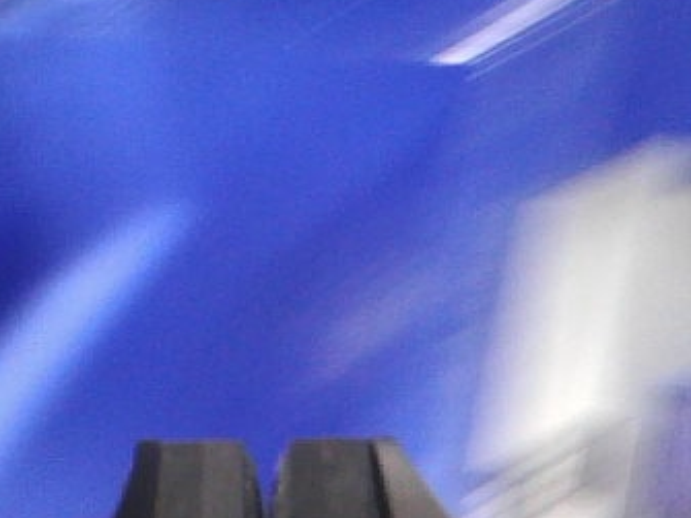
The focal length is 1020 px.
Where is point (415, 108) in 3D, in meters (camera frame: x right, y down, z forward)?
(0.035, -0.075, 0.513)

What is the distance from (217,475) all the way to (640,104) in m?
0.654

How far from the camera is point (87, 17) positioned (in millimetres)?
559

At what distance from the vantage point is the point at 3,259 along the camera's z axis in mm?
601

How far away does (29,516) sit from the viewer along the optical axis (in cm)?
44.7

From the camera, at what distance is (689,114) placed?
0.712 metres

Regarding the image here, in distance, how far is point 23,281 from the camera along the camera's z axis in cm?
61.0

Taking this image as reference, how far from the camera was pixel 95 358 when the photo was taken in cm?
54.5

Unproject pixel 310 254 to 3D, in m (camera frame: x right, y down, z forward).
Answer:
(-0.020, -0.002, 0.574)

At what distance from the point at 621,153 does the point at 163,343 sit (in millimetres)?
355

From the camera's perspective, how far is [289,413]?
0.491 meters

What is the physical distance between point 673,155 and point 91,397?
0.431m

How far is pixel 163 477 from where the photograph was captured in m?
0.109

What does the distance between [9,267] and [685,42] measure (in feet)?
1.492

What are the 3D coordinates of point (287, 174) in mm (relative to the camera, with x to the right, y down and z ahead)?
(-33, -48, 577)

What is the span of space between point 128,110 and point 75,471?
22.6 cm

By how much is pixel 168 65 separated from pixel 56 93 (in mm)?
68

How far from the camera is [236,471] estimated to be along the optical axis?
0.110 metres
